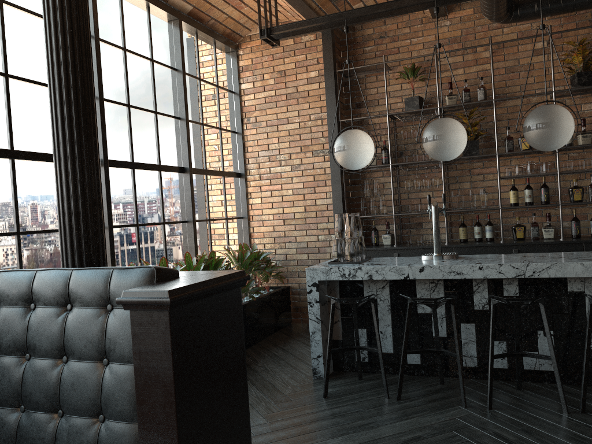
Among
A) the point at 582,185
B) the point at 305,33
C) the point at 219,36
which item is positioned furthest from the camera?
the point at 219,36

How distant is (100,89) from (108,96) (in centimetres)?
21

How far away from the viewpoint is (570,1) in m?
4.80

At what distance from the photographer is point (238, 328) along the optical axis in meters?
1.82

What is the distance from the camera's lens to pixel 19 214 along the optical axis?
138 inches

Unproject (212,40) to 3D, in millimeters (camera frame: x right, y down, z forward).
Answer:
(-978, -2121, 5999)

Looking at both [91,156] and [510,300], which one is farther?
[510,300]

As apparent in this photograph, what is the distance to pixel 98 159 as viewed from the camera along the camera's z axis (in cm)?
241

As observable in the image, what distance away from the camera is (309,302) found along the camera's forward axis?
4128 mm

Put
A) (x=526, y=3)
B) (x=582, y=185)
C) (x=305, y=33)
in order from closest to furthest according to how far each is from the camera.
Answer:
1. (x=305, y=33)
2. (x=526, y=3)
3. (x=582, y=185)

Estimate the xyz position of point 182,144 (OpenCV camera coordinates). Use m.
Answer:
(-1.17, -0.81, 5.32)

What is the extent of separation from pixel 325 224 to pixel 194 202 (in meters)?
1.61

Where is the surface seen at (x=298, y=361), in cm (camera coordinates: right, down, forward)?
(2, 127, 465)

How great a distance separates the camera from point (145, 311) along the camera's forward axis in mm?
1484

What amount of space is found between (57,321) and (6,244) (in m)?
2.00

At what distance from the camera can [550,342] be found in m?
3.30

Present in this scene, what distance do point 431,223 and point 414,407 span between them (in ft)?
9.81

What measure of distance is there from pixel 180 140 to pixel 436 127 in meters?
2.68

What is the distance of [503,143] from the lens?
18.7 ft

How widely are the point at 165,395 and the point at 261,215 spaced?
16.3 feet

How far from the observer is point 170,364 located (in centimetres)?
146

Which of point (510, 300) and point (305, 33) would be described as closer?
point (510, 300)

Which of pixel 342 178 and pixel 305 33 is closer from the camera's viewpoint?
pixel 305 33
